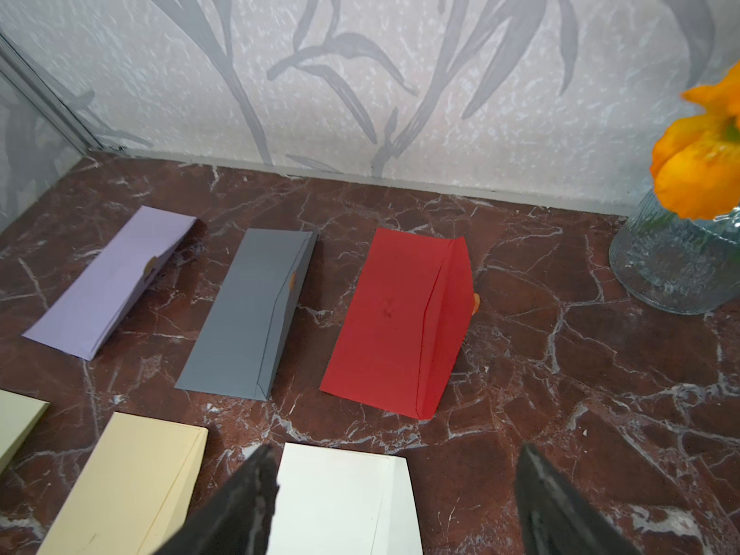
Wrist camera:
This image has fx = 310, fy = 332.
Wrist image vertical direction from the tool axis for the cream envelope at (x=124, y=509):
down
